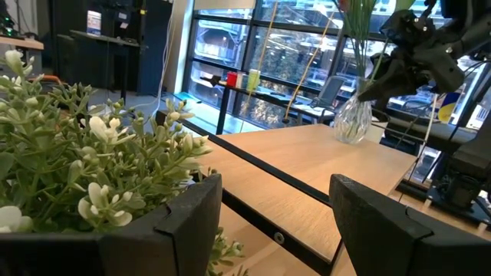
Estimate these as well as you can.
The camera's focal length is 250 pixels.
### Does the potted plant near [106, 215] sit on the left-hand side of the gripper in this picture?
Yes.

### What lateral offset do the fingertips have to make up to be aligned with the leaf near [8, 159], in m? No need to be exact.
Left by 0.10 meters.

